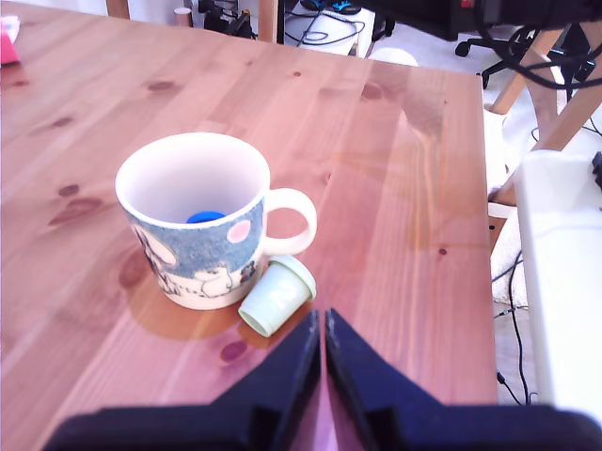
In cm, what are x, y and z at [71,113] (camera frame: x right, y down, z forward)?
(-22.7, -11.3, 41.7)

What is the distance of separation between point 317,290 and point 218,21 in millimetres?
1133

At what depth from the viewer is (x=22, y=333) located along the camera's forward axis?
0.825 ft

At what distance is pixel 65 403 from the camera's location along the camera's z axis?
224 millimetres

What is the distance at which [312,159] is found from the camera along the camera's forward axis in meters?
0.386

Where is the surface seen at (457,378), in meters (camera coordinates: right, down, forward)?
(0.088, 0.086, 0.245)

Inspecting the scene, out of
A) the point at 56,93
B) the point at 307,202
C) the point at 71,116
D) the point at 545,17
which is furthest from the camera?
the point at 56,93

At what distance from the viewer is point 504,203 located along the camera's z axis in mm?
776

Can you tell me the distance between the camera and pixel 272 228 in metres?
0.322

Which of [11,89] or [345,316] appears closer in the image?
[345,316]

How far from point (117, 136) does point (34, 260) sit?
0.151 m

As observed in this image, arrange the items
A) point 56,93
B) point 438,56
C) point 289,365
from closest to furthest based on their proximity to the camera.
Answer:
1. point 289,365
2. point 56,93
3. point 438,56

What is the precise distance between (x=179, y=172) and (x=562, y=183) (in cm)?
32.0

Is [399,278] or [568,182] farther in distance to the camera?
[568,182]

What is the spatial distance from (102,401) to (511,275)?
127.9cm

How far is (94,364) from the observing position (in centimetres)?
24.1

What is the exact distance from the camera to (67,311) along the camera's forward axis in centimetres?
26.3

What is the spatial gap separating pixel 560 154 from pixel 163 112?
387 mm

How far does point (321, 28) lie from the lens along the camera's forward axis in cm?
143.9

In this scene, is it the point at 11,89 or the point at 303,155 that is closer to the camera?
the point at 303,155

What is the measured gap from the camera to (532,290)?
29.6 centimetres

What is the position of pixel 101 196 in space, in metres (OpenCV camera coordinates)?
(-0.160, -0.025, 0.337)

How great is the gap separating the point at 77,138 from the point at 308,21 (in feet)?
4.232
